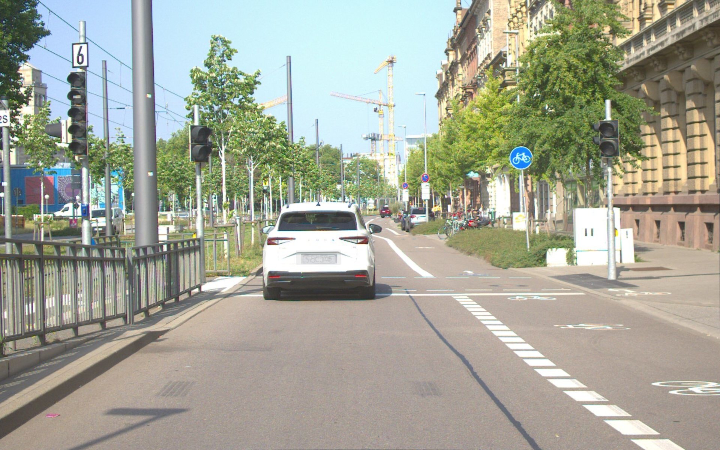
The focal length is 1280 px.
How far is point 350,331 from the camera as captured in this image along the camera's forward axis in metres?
15.2

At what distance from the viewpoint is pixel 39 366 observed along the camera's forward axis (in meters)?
10.9

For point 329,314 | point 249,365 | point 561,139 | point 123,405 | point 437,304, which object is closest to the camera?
point 123,405

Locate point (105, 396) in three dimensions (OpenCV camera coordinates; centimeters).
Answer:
(-197, 136, 1003)

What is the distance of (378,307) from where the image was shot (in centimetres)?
1861

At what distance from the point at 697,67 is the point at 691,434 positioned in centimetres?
3303

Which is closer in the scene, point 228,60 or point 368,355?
point 368,355

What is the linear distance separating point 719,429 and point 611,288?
1416 centimetres

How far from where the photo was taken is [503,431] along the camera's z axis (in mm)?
8549

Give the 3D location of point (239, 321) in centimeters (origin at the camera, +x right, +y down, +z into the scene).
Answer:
(-152, 130, 1654)

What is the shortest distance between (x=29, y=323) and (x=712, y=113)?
1204 inches

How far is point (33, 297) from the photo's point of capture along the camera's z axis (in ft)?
37.3

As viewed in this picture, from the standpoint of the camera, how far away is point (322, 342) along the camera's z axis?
1397cm

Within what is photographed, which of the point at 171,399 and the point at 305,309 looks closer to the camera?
the point at 171,399

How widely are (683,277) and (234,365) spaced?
1485 cm

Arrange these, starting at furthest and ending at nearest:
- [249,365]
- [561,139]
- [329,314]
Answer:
1. [561,139]
2. [329,314]
3. [249,365]

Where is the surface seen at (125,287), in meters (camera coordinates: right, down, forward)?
(-2.81, 0.80, 15.57)

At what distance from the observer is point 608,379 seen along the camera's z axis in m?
11.1

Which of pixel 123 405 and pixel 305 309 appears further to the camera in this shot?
pixel 305 309

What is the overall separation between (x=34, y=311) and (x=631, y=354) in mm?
5874

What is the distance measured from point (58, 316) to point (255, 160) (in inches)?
1312

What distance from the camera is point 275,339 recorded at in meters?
14.3

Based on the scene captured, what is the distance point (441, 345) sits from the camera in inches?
538
